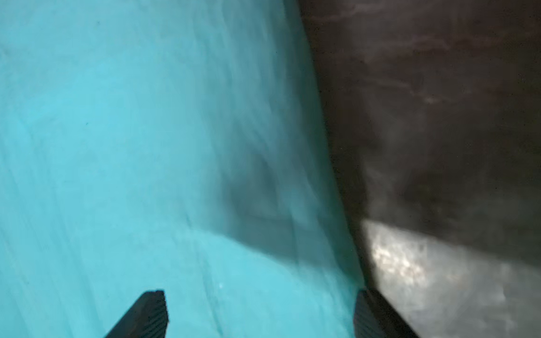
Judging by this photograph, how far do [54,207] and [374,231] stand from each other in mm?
148

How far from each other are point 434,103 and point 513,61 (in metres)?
0.02

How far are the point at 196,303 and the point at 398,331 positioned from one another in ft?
0.28

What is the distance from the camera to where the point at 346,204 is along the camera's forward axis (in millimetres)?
128

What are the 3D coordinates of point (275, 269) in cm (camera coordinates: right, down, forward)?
(0.2, 3.3, 11.8)

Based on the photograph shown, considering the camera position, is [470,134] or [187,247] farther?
[187,247]

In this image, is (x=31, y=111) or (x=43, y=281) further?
(x=43, y=281)

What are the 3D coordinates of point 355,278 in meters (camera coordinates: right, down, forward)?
(0.029, 0.034, 0.114)

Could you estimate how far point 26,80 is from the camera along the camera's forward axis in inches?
5.02

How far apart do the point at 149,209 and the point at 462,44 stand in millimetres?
125

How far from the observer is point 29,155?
0.15 metres

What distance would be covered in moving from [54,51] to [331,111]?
110 millimetres

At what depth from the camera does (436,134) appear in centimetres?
10.9

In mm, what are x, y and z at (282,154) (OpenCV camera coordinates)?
(4, -5, 107)

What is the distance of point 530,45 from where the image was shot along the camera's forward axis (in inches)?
3.68

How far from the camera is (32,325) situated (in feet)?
0.62

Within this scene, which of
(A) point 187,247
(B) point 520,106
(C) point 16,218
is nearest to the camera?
(B) point 520,106

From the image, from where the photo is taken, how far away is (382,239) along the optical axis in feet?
0.42

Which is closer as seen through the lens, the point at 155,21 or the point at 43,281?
the point at 155,21

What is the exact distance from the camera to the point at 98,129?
0.12 metres

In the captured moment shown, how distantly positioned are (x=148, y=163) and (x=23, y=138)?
7.3 centimetres

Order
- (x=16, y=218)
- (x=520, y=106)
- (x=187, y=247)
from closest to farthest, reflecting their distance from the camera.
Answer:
(x=520, y=106) → (x=187, y=247) → (x=16, y=218)

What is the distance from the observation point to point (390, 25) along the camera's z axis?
0.10m
